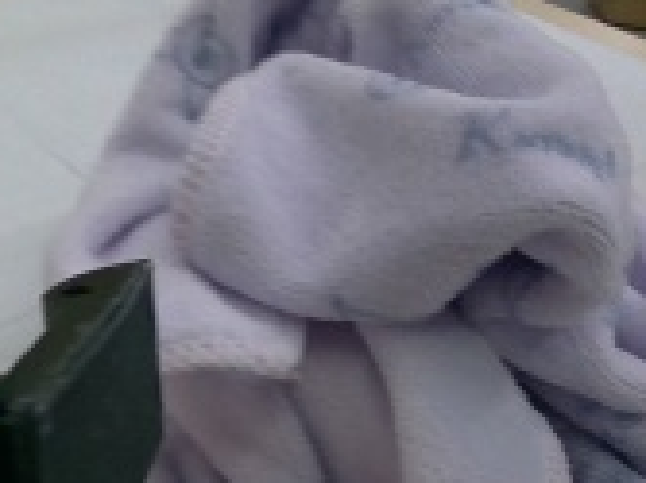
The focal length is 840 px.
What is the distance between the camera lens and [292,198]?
135mm

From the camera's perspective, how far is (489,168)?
120mm

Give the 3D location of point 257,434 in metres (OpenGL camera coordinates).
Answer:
(-0.012, -0.035, -0.150)

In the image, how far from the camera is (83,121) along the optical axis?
0.32 m

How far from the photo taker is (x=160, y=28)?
0.41 meters

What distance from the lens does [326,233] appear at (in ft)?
0.44

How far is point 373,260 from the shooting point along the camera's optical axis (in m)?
0.13

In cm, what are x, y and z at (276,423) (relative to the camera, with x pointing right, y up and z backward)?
(-0.8, -3.3, -15.1)

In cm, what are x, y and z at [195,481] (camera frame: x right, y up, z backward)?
(-2.5, -4.7, -16.2)

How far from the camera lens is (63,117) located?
322 mm

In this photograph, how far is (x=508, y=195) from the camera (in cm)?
11.7

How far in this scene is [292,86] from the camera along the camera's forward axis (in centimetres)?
14.1

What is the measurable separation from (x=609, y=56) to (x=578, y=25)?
107 millimetres
